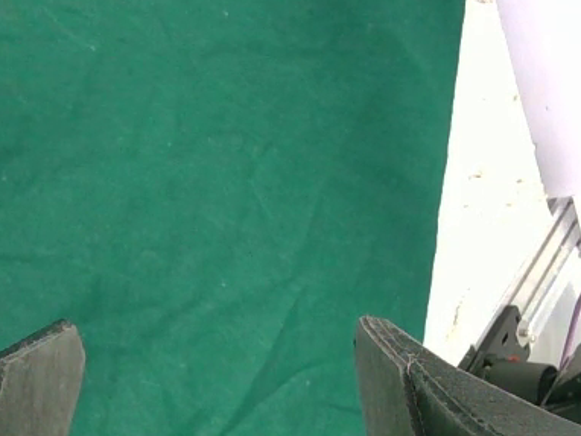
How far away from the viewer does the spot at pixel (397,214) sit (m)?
0.498 m
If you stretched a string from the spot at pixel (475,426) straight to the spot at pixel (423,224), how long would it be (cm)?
45.3 cm
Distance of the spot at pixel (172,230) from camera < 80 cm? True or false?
true
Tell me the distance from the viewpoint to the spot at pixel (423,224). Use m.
0.524 m
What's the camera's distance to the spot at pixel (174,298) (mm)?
332 mm
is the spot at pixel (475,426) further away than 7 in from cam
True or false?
false
